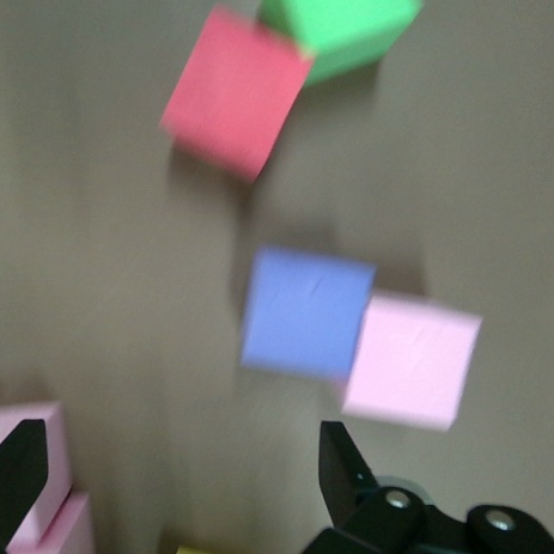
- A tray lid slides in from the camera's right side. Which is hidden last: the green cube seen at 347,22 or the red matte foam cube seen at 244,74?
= the red matte foam cube
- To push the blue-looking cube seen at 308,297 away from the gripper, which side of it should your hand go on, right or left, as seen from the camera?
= left
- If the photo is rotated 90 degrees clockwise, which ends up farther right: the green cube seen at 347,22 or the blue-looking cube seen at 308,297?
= the green cube
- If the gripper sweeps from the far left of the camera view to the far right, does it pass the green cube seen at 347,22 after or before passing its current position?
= after
